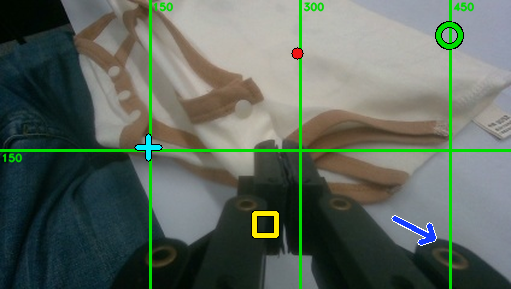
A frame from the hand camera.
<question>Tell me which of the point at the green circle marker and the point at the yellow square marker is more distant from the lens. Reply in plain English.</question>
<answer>The point at the green circle marker is further away.</answer>
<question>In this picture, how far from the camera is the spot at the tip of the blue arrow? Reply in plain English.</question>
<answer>Somewhere near 12.6 cm.</answer>
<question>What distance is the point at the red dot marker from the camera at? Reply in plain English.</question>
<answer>It's roughly 18.9 cm from the lens.</answer>
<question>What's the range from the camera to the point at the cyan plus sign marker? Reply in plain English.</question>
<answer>Close to 14.3 cm.</answer>
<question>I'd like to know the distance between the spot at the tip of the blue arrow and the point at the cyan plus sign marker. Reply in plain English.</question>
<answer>Around 15.2 cm, point to point.</answer>
